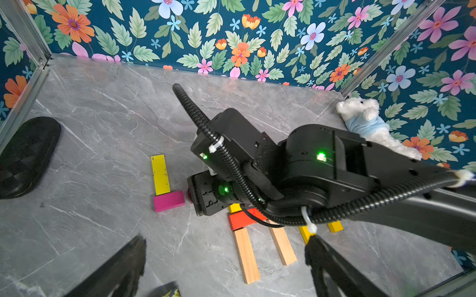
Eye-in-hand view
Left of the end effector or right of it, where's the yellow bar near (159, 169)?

Left.

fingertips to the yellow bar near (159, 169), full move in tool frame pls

Left by 15.8 cm, then down by 11.9 cm, then forward by 25.2 cm.

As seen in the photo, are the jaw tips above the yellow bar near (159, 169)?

No.

